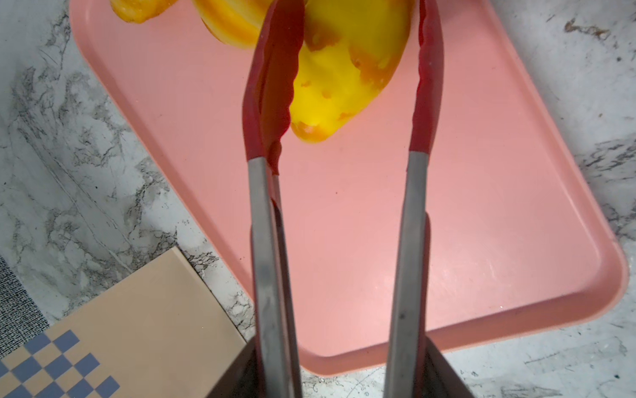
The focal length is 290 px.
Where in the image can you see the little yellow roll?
(351, 45)

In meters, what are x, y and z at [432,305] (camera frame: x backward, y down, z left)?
(-0.210, 0.074, -0.086)

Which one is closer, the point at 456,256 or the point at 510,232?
the point at 510,232

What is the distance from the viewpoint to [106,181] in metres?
0.348

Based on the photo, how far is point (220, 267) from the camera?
312 mm

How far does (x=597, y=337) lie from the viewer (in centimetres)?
16.9

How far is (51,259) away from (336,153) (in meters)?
0.540

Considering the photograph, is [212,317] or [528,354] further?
[212,317]

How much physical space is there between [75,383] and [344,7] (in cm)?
30.4

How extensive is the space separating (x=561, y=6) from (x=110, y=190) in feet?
1.403

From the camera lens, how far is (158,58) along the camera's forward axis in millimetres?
243

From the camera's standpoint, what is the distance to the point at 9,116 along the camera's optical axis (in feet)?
1.290

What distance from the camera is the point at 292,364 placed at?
78 millimetres

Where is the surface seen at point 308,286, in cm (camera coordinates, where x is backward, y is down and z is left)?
(-26.0, 7.3, 0.8)

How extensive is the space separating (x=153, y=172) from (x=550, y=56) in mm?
335

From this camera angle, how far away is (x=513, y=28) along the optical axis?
135mm

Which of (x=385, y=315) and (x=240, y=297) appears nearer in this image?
(x=385, y=315)

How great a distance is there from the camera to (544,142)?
14.3 centimetres
